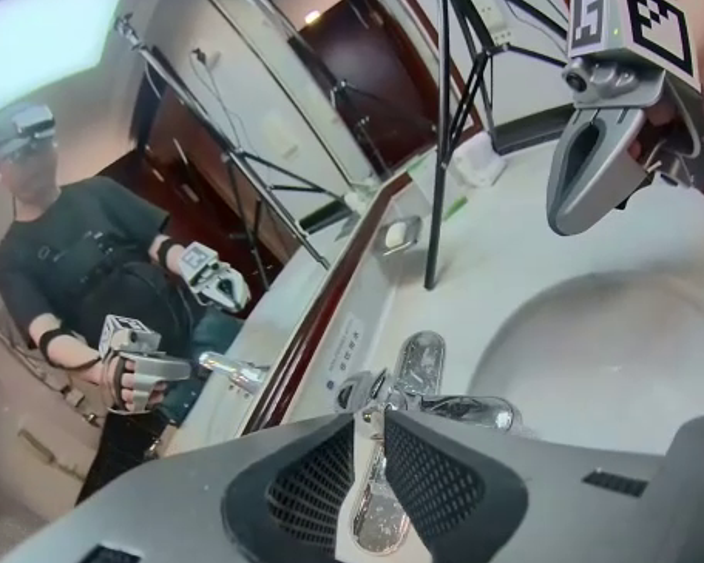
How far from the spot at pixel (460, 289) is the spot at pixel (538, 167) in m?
0.438m

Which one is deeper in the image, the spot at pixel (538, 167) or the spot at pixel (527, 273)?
the spot at pixel (538, 167)

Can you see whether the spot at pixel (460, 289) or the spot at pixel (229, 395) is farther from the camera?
the spot at pixel (229, 395)

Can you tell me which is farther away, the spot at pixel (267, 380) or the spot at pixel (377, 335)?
the spot at pixel (377, 335)

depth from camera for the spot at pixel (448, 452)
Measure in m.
0.064m

